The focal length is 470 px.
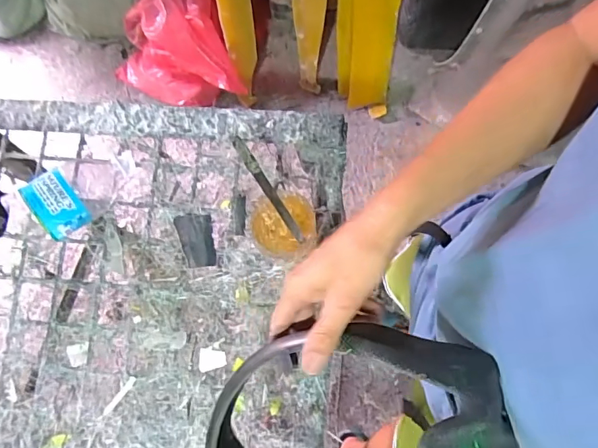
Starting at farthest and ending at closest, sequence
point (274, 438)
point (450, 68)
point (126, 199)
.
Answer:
point (450, 68)
point (126, 199)
point (274, 438)

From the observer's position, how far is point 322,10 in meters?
1.33

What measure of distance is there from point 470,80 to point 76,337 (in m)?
1.14

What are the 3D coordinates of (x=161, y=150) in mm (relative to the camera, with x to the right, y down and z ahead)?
(-185, -99, 633)

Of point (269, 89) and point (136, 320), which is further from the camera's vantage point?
point (269, 89)

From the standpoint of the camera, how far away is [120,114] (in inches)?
24.87

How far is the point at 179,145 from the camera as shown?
2.063ft

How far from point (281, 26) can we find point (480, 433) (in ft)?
4.85

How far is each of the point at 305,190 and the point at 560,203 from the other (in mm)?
350

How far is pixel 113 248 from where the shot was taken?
0.61 metres

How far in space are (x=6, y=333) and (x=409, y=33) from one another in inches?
51.79

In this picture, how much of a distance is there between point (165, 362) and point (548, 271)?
45.2 cm

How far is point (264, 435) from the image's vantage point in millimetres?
560

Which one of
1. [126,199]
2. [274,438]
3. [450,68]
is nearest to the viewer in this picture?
[274,438]

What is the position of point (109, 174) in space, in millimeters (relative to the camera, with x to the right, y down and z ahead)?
(-252, -66, 623)

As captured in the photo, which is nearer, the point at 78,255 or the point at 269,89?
the point at 78,255

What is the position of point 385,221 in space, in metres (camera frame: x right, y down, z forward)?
(0.063, -0.002, 0.349)

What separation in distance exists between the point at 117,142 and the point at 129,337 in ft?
0.85

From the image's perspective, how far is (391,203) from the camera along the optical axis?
0.35 meters

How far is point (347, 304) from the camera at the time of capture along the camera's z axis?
34.1 centimetres

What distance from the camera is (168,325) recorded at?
0.59 meters

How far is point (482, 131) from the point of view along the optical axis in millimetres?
362

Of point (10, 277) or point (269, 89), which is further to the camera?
point (269, 89)
